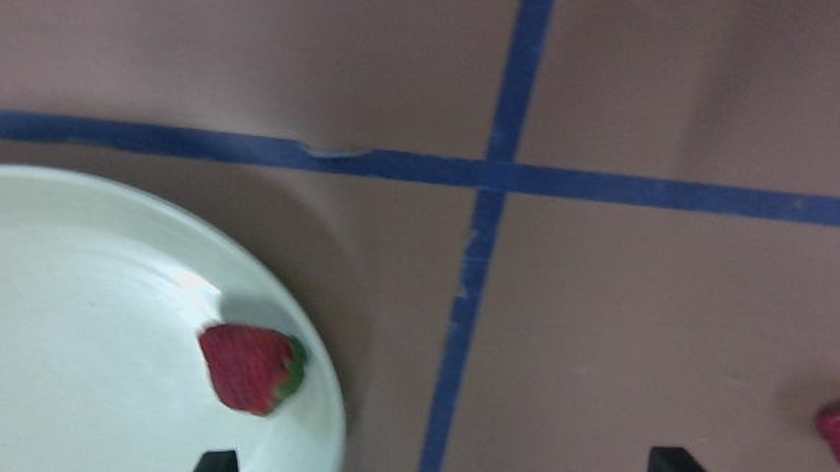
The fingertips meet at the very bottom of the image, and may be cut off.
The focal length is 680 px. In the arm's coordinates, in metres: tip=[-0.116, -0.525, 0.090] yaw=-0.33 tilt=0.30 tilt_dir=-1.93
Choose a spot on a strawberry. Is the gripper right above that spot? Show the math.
Strawberry: pixel (254, 362)
Spot straight below the gripper: (431, 285)
Gap right in the image ≈ -0.059 m
Gap up in the image ≈ -0.013 m
Image right, in the arm's axes = (cos(yaw), sin(yaw)) = (cos(-0.33), sin(-0.33)) = (0.946, -0.324)
Image up, in the arm's axes = (-sin(yaw), cos(yaw)) = (0.324, 0.946)
Move = gap right · image right + gap up · image up = -0.059 · (0.946, -0.324) + (-0.013) · (0.324, 0.946) = (-0.060, 0.007) m
Target = tip + move = (-0.116, -0.525) + (-0.060, 0.007) = (-0.176, -0.518) m
Distance to move = √((-0.060)² + 0.007²) = 0.060 m
Lined up (within 0.02 m)? 0.060 ≥ 0.02, so no
